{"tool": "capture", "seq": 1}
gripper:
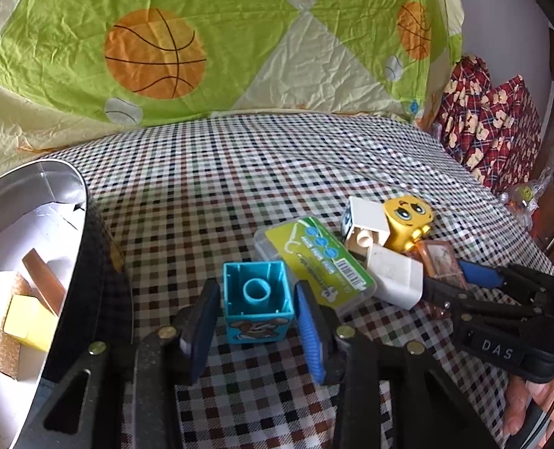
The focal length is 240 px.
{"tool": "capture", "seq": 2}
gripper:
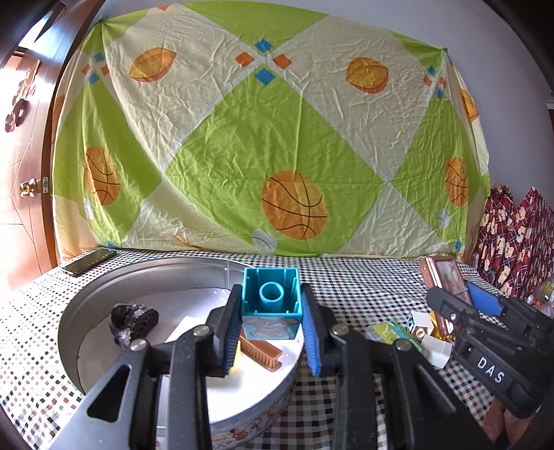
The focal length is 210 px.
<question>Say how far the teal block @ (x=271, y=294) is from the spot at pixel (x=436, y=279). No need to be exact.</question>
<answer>~14 cm.</answer>
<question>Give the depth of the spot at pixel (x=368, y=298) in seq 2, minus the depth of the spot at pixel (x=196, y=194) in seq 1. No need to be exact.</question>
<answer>12 cm.</answer>
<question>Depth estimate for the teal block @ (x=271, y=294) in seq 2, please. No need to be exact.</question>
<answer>~12 cm.</answer>
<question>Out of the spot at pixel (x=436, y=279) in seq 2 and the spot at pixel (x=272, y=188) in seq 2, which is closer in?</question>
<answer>The spot at pixel (x=436, y=279) in seq 2.</answer>
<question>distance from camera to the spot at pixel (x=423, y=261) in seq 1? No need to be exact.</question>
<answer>~17 cm.</answer>
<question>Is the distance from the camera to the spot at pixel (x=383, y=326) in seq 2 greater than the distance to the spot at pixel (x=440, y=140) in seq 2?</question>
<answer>No.</answer>
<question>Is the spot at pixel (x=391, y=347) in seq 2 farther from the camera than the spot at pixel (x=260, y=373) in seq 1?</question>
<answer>No.</answer>
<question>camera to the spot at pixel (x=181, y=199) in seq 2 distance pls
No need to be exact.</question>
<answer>~47 cm.</answer>
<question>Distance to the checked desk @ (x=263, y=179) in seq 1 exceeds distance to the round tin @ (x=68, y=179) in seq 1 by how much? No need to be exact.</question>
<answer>~11 cm.</answer>
